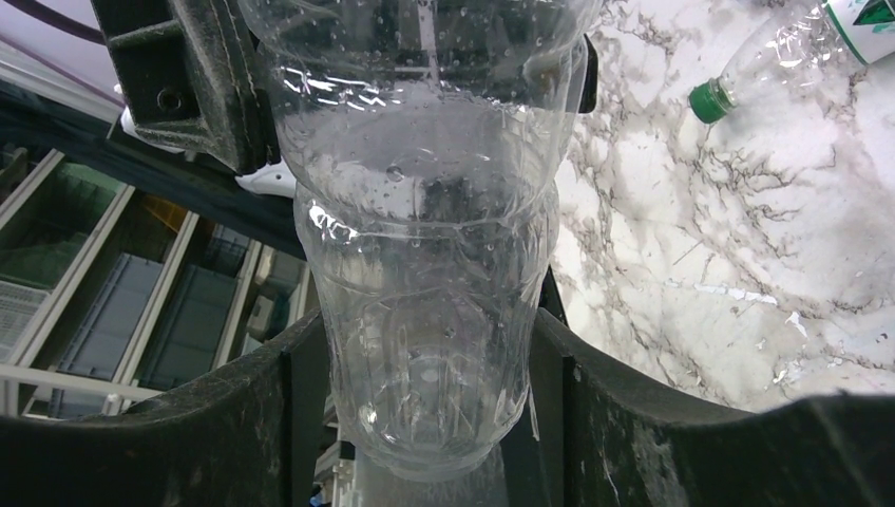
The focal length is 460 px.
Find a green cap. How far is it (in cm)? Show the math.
Position in the image: (706, 105)
Edges: (698, 87), (718, 120)
Size in the image = √((718 − 698)² + (120 − 87)²) = 39 px
Physical size ≈ 3.0 cm
Depth = focal length × physical size / size in the image = 460 × 3.0 / 39 = 35.4 cm
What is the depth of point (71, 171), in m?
2.190
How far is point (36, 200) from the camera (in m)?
2.028
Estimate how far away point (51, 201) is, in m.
2.061
